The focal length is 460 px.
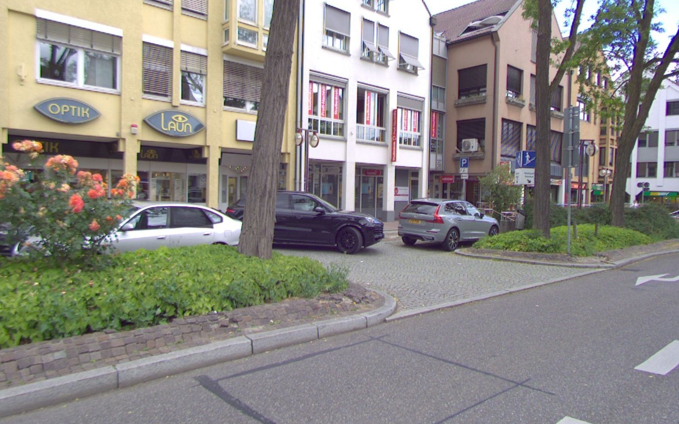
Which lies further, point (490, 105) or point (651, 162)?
point (651, 162)

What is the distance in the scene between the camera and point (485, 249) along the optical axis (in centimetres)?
1341

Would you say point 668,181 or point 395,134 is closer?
point 395,134

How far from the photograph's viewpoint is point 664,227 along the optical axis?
19.1m

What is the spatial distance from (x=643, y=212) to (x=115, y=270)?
21659mm

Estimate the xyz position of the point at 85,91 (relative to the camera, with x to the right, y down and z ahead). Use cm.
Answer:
(-855, -390, 1525)

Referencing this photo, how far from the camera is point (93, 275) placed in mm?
4951

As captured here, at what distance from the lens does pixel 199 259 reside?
587 cm

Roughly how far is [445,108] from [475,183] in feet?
22.3

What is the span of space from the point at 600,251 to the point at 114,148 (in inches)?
655

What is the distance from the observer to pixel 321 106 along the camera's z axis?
2231 centimetres

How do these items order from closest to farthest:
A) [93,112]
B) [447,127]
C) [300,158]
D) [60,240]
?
[60,240]
[93,112]
[300,158]
[447,127]

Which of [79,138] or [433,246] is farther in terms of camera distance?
[79,138]

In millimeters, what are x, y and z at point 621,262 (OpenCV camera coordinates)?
(7088, 1227, 11763)

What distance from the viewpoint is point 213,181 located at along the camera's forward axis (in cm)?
1835

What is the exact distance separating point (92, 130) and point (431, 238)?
11875mm

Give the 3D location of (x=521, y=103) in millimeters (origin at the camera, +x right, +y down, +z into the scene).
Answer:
(11762, -6752, 29828)

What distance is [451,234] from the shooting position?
15129 mm

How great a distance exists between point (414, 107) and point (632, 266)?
55.7 ft

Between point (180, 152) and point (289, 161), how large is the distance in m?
4.74

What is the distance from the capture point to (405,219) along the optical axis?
15.6m

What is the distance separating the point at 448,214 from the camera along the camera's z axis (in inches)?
593

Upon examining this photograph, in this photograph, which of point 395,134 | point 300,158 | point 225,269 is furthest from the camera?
point 395,134
